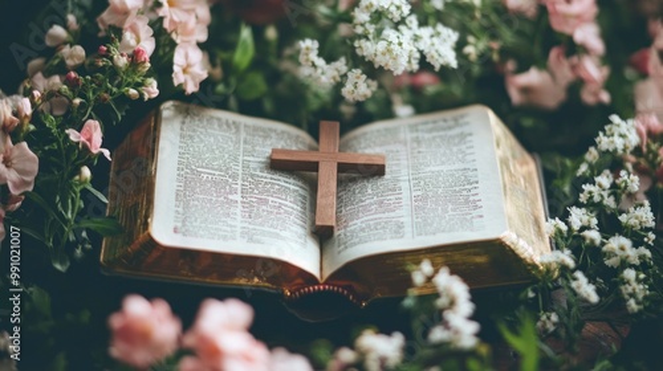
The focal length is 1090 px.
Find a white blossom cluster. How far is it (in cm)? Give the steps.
Location: (450, 308)
Endpoints: (426, 259), (467, 349)
Apparent size = sqrt((467 - 426)**2 + (349 - 259)**2) = 99 px
Actual size ~ 5.7 cm
Depth = focal length * actual size / apparent size = 1090 * 5.7 / 99 = 62.8 cm
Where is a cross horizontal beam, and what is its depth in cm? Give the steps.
Location: (328, 157)
Endpoints: (272, 158), (383, 164)
Apparent size = sqrt((383 - 272)**2 + (164 - 158)**2) = 111 px
Actual size ~ 7.9 cm
Depth = focal length * actual size / apparent size = 1090 * 7.9 / 111 = 77.6 cm
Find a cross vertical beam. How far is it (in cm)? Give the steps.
Location: (326, 171)
Endpoints: (322, 121), (333, 232)
Apparent size = sqrt((333 - 322)**2 + (232 - 121)**2) = 112 px
Actual size ~ 7.9 cm
Depth = focal length * actual size / apparent size = 1090 * 7.9 / 112 = 76.9 cm
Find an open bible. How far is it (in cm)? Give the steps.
Location: (268, 210)
Endpoints: (109, 202), (542, 210)
Apparent size = sqrt((542 - 109)**2 + (210 - 202)**2) = 433 px
Actual size ~ 29.2 cm
Depth = focal length * actual size / apparent size = 1090 * 29.2 / 433 = 73.5 cm
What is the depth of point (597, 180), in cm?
74.0
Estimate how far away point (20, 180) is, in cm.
68.8
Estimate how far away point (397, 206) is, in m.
0.738
